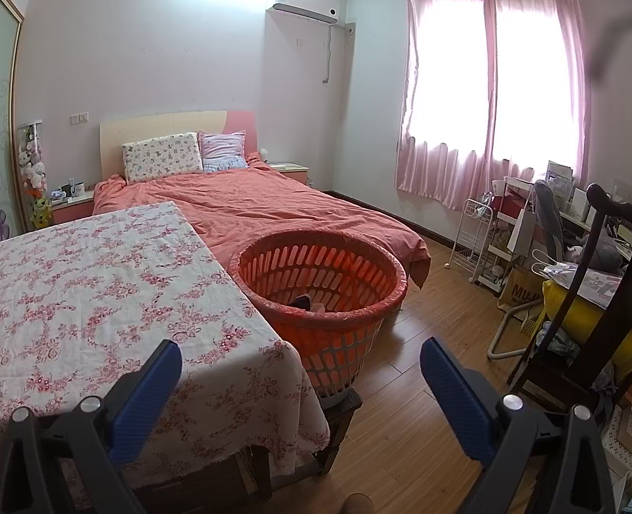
1. Is the coral bed located at (x=266, y=210) nearer than 3 m to the camera or not?
1) No
2) Yes
2) Yes
2. camera to the spot at (x=398, y=59) distance pls
1) 2.40 m
2) 5.27 m
3) 11.56 m
1) 2.40 m
3. Judging from the image, how far is the spot at (x=101, y=276) from the coral bed located at (x=266, y=210)?
1) 0.68 m
2) 1.18 m
2) 1.18 m
4. From where the camera stands, is the spot at (x=436, y=230) or the spot at (x=101, y=276) closer?
1) the spot at (x=101, y=276)
2) the spot at (x=436, y=230)
1) the spot at (x=101, y=276)
5. Please compare the spot at (x=500, y=337) and the spot at (x=356, y=121) and say which is nearer to the camera.
1) the spot at (x=500, y=337)
2) the spot at (x=356, y=121)
1) the spot at (x=500, y=337)
6. Where along the depth axis is the spot at (x=408, y=178), counting from the camera?
1) 2.68 m
2) 4.95 m
1) 2.68 m
